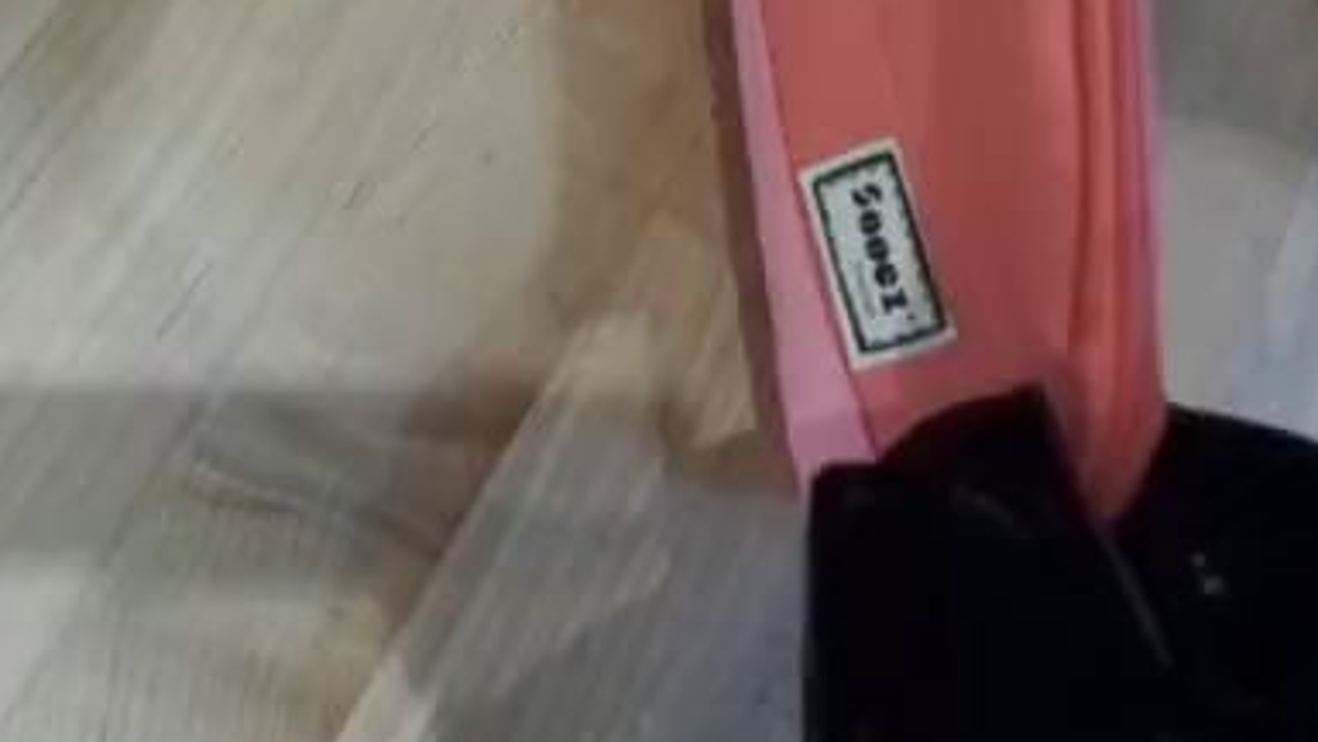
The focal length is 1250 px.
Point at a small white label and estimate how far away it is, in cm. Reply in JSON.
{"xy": [897, 324], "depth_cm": 20.2}
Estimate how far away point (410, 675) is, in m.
0.218
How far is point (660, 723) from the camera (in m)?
0.232
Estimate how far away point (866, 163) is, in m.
0.202
